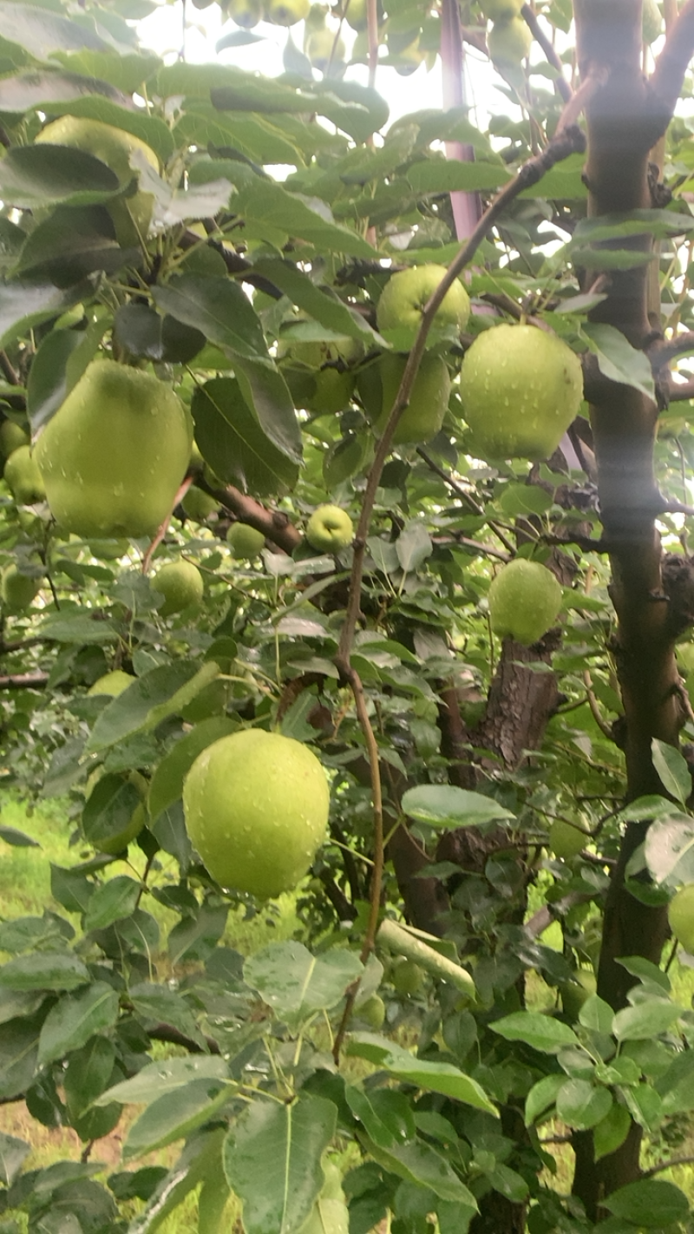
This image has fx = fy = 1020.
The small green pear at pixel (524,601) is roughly 2.8in across.
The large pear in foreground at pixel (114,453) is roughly 3.2in across.
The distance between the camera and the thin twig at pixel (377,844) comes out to 21.1in.
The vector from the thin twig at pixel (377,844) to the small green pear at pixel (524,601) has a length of 19.5in.
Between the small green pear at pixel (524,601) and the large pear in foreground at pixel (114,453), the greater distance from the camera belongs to the small green pear.
